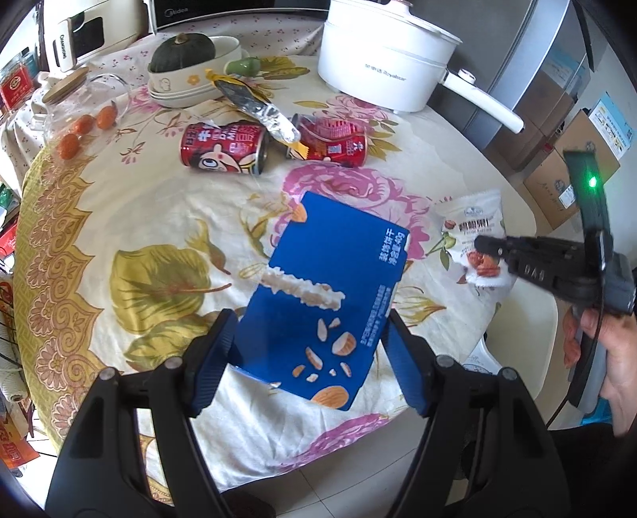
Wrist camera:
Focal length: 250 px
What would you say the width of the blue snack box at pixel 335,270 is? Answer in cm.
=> 5.6
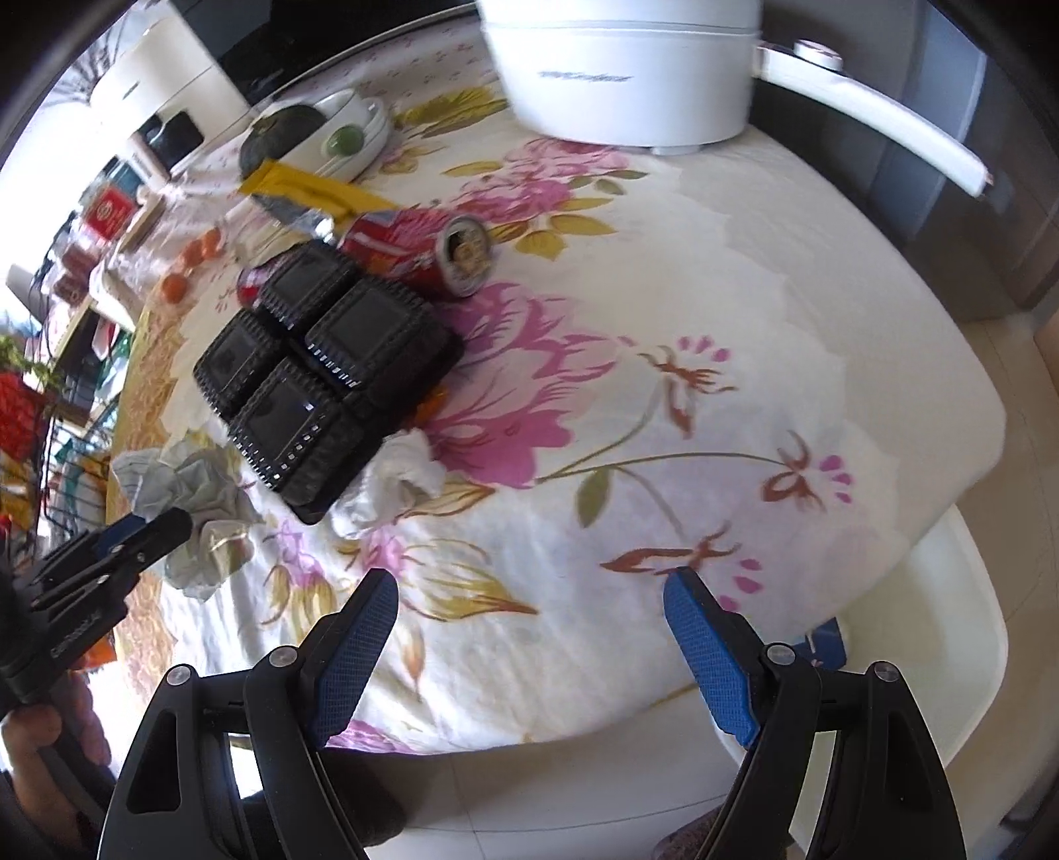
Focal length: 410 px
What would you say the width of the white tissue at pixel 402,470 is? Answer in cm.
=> 2.5
